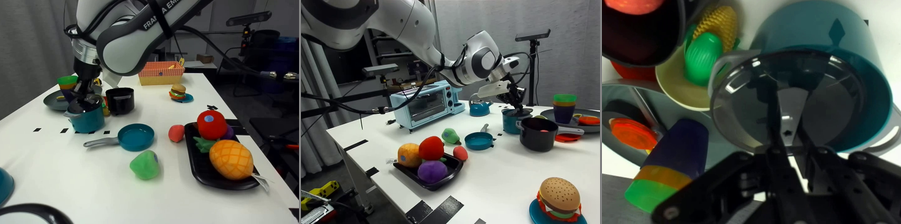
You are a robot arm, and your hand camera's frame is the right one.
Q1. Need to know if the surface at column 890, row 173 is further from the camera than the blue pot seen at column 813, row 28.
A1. no

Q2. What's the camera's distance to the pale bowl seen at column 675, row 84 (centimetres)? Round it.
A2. The depth is 21 cm.

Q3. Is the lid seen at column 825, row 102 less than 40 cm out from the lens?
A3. yes

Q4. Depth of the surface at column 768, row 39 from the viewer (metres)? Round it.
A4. It's roughly 0.16 m from the lens.

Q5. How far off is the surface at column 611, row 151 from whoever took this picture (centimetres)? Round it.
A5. Somewhere near 47 cm.

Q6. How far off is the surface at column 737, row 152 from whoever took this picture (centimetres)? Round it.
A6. The depth is 12 cm.

